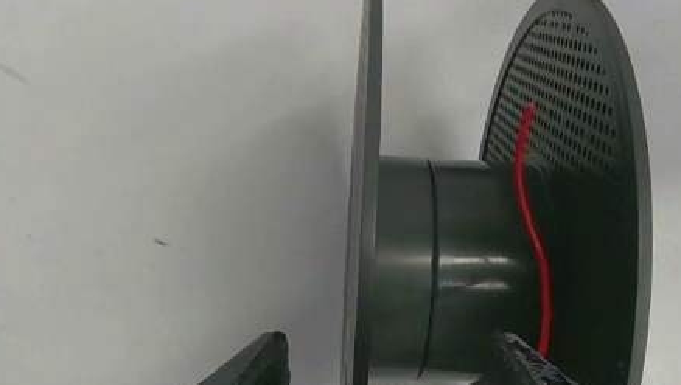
What's the camera's distance to the point at (504, 267)? In centimetres, please. Digits only. 20.2
Which one's further back, the point at (628, 370) or the point at (476, 196)? point at (476, 196)
Give me the depth of the point at (16, 47). In centimetres, please. Digits only. 37.0
Estimate depth: the point at (86, 101). In centimetres, please. Digits only. 36.3
